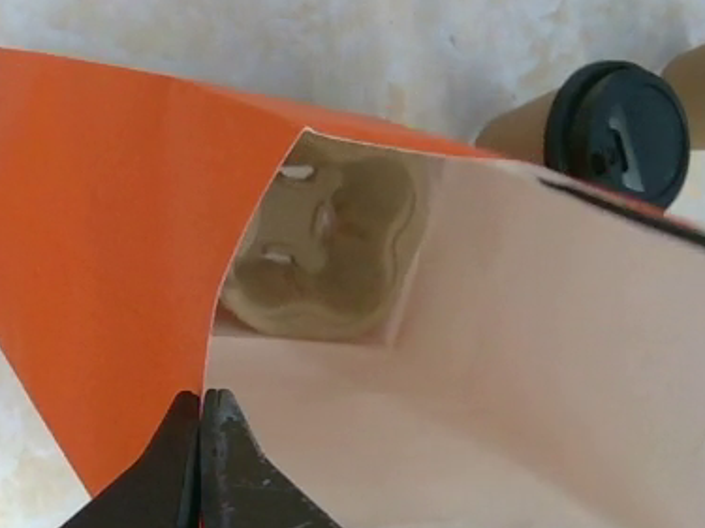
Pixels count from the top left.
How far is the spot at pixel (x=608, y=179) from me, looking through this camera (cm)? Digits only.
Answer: 44.0
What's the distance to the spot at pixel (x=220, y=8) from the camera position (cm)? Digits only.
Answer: 44.4
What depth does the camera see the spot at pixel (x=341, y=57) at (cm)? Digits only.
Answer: 48.2
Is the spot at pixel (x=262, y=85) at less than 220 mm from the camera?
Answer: nope
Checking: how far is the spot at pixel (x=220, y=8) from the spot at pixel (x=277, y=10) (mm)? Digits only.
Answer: 34
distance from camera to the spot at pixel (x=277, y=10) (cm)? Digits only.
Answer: 46.2
